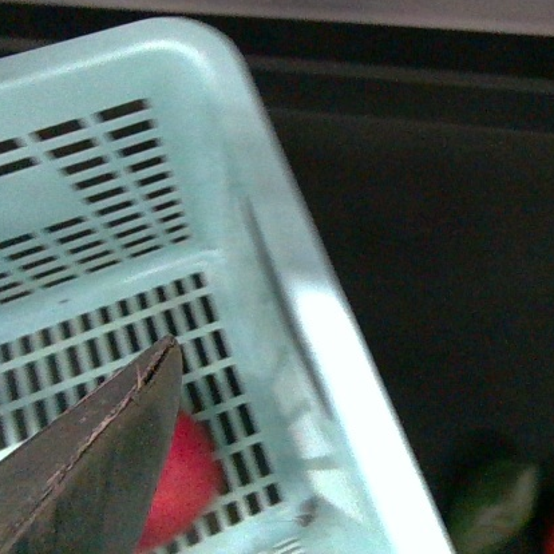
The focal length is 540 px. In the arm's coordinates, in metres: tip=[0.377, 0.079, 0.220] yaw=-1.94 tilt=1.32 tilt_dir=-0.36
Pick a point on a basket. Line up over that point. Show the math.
Basket: at (117, 206)
Going straight down, the gripper lands at: (382, 511)
Gap right in the image ≈ -0.154 m
Gap up in the image ≈ 0.186 m
Image right, in the arm's axes = (cos(yaw), sin(yaw)) = (cos(-1.94), sin(-1.94)) = (-0.361, -0.933)
Image up, in the arm's axes = (-sin(yaw), cos(yaw)) = (0.933, -0.361)
Move = gap right × image right + gap up × image up = -0.154 × (-0.361, -0.933) + 0.186 × (0.933, -0.361) = (0.229, 0.077) m
New position = tip + move = (0.377, 0.079) + (0.229, 0.077) = (0.606, 0.156) m
Length of the move = √(0.229² + 0.077²) = 0.242 m
Already lined up (within 0.02 m)? 0.242 ≥ 0.02, so no
